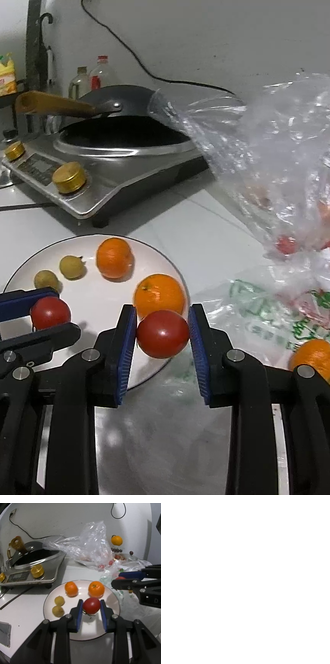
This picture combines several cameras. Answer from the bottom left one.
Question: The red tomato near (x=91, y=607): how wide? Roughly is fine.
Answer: 3 cm

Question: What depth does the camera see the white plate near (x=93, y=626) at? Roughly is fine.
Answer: 14 cm

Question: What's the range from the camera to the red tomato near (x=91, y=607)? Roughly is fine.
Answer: 10 cm

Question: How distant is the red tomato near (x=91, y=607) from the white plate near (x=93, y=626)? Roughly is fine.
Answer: 7 cm

